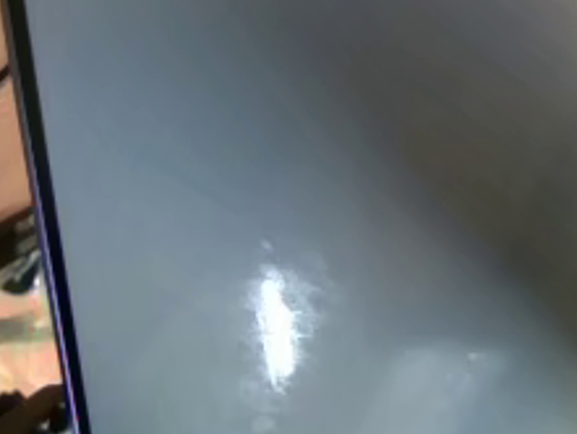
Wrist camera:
[request] What's the z-distance of the surface at x=492, y=200 from the camera? In cm, please.
[reply] 7.5 centimetres
[request] depth from camera for the surface at x=165, y=354
In cm, please.
[reply] 8.7 centimetres
[request] is the camera less than 20 centimetres away from the surface at x=304, y=377
(Y/N)
[reply] Y
[request] Could you work out the distance between the surface at x=165, y=354 and the surface at x=293, y=205? In cm, please.
[reply] 2.1 centimetres
[request] Distance of the surface at x=507, y=409 from the lens? In cm, please.
[reply] 8.5 centimetres
[request] Between the surface at x=340, y=257 and the surface at x=492, y=200, what's the distance? In cm, please.
[reply] 1.5 centimetres
[request] Give me the range from the camera to the surface at x=293, y=205. In cm, please.
[reply] 7.8 centimetres
